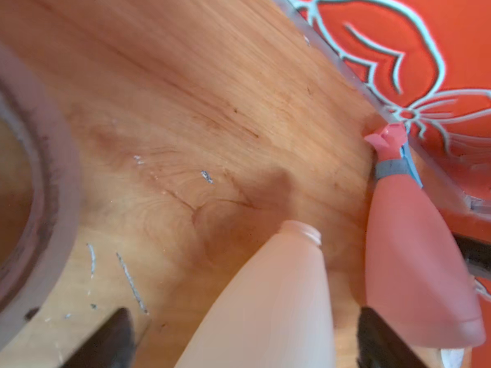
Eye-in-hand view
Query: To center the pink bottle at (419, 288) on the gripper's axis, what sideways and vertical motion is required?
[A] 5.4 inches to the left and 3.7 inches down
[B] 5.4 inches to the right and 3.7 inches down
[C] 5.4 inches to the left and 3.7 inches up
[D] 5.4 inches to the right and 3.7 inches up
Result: [B]
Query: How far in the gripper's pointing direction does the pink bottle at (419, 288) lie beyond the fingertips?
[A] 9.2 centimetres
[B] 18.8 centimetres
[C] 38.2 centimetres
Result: [A]
